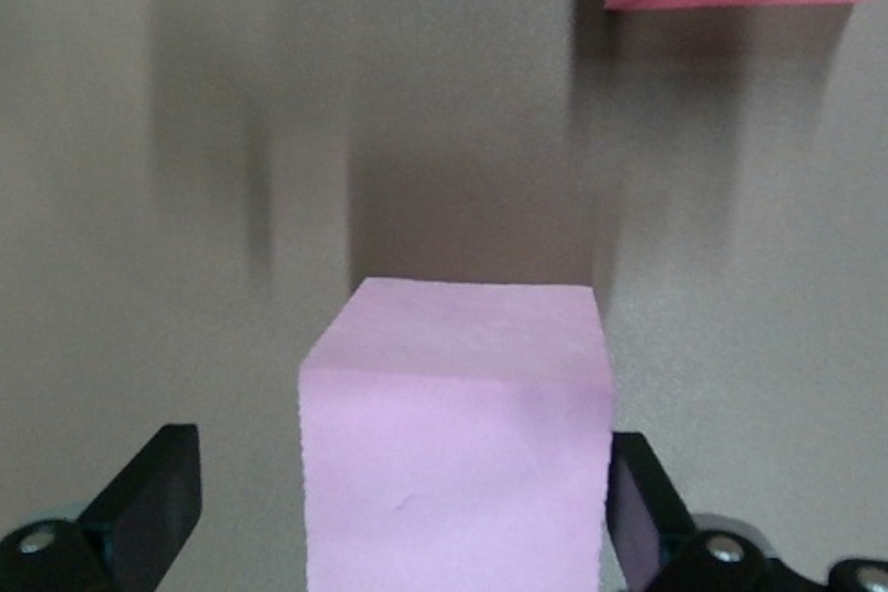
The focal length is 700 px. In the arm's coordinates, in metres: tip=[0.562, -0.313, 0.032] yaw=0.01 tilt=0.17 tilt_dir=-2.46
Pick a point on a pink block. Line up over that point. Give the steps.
Pink block: at (456, 401)
Spot straight below the gripper: (405, 466)
Error right in the image ~ 0.015 m
Error up in the image ~ 0.028 m
Image right, in the arm's axes = (cos(yaw), sin(yaw)) = (cos(0.01), sin(0.01)) = (1.000, 0.010)
Image up, in the arm's axes = (-sin(yaw), cos(yaw)) = (-0.010, 1.000)
Move = error right * image right + error up * image up = 0.015 * (1.000, 0.010) + 0.028 * (-0.010, 1.000) = (0.015, 0.028) m
Target = tip + move = (0.562, -0.313) + (0.015, 0.028) = (0.577, -0.285) m
Distance to move = sqrt(0.015**2 + 0.028**2) = 0.032 m
Lined up to begin with (within 0.02 m)? 0.032 >= 0.02, so no
